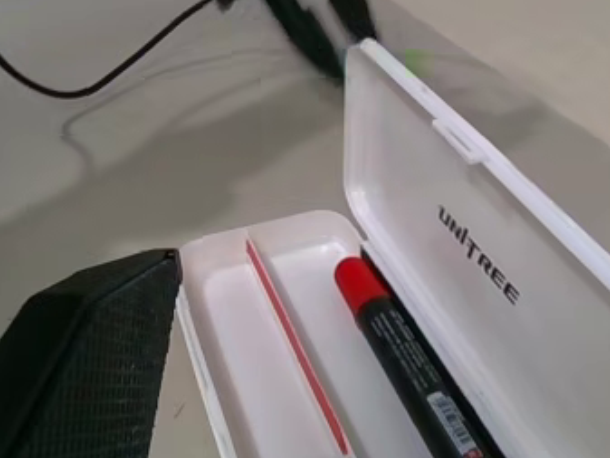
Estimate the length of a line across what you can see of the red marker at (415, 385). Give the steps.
Physical size ≈ 2.0 cm
Edge pixels: (400, 396), (443, 367)
Size in the image = √((443 − 400)² + (396 − 367)²) = 52 px
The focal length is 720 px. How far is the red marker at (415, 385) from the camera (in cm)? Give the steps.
Distance = focal length × physical size ÷ size in the image = 720 × 2.0 ÷ 52 = 27.7 cm
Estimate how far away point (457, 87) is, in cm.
50.9
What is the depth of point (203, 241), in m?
0.328
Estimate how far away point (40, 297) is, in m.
0.075
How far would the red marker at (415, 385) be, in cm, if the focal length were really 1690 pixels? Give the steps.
Distance = focal length × physical size ÷ size in the image = 1690 × 2.0 ÷ 52 = 65.0 cm
